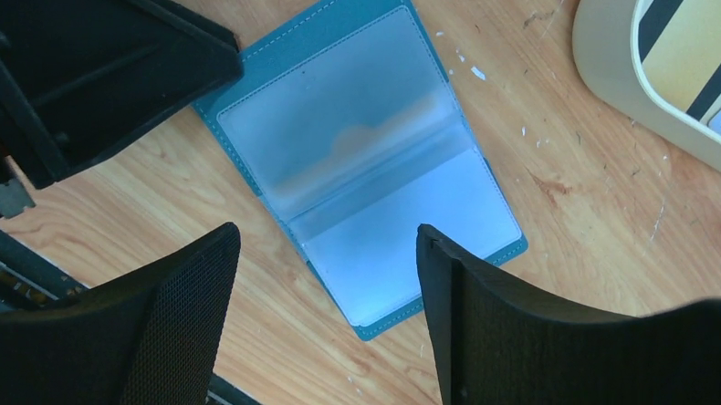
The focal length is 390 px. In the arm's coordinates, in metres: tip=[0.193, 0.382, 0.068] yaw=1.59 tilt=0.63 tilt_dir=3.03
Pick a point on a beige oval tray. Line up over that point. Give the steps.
Beige oval tray: at (608, 58)
Where the gripper would land: (322, 204)
Gap right in the image ≈ 0.114 m
Gap up in the image ≈ 0.067 m
Image right, in the arm's axes = (cos(yaw), sin(yaw)) = (cos(1.59), sin(1.59)) = (-0.019, 1.000)
Image up, in the arm's axes = (-sin(yaw), cos(yaw)) = (-1.000, -0.019)
Move = gap right * image right + gap up * image up = 0.114 * (-0.019, 1.000) + 0.067 * (-1.000, -0.019) = (-0.069, 0.113) m
Target = tip + move = (0.193, 0.382) + (-0.069, 0.113) = (0.124, 0.495) m
Length of the move = sqrt((-0.069)^2 + 0.113^2) = 0.132 m
Lined up before the move (within 0.02 m)? 0.132 >= 0.02, so no
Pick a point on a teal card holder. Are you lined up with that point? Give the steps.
Teal card holder: at (360, 150)
Where the gripper would land: (322, 204)
Gap right in the image ≈ 0.018 m
Gap up in the image ≈ 0.027 m
Image right, in the arm's axes = (cos(yaw), sin(yaw)) = (cos(1.59), sin(1.59)) = (-0.019, 1.000)
Image up, in the arm's axes = (-sin(yaw), cos(yaw)) = (-1.000, -0.019)
Move = gap right * image right + gap up * image up = 0.018 * (-0.019, 1.000) + 0.027 * (-1.000, -0.019) = (-0.027, 0.017) m
Target = tip + move = (0.193, 0.382) + (-0.027, 0.017) = (0.166, 0.399) m
Length of the move = sqrt((-0.027)^2 + 0.017^2) = 0.032 m
Lined up (within 0.02 m)? 0.032 >= 0.02, so no
